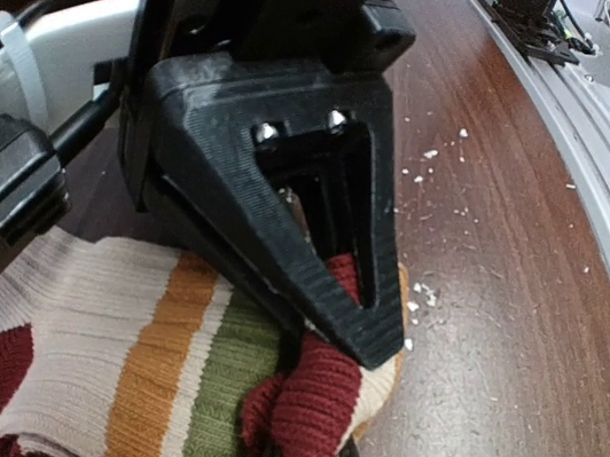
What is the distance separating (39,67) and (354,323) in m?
0.098

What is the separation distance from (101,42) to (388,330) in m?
0.102

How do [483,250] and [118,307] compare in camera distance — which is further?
[483,250]

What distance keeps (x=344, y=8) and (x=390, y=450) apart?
0.393ft

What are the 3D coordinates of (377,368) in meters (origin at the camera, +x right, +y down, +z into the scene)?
(0.019, 0.036, 0.094)

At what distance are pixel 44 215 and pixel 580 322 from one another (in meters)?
0.185

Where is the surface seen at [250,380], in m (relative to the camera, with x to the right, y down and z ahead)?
(-0.015, 0.043, 0.102)

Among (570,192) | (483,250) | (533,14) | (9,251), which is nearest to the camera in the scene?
(9,251)

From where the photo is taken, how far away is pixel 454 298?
13.4 centimetres

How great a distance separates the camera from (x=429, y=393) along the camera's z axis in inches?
4.39

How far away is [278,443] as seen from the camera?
7.5cm

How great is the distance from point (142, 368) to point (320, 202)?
7.3 cm

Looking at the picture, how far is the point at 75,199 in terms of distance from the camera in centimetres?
16.0

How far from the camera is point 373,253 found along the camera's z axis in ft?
0.324

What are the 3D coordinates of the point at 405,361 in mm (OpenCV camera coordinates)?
(33, 43, 119)

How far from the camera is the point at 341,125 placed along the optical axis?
94 mm

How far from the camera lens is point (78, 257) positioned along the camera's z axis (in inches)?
5.21

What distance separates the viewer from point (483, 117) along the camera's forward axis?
0.702ft

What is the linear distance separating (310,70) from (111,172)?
12.5 centimetres

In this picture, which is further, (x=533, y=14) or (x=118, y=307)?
(x=533, y=14)

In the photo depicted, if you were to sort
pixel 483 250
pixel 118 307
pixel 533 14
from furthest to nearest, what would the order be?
1. pixel 533 14
2. pixel 483 250
3. pixel 118 307

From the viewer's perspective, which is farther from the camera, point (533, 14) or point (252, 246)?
point (533, 14)

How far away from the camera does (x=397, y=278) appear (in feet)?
0.332
